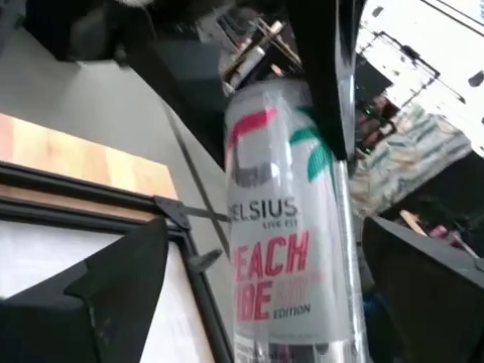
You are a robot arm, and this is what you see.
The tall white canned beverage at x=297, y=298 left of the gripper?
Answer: No
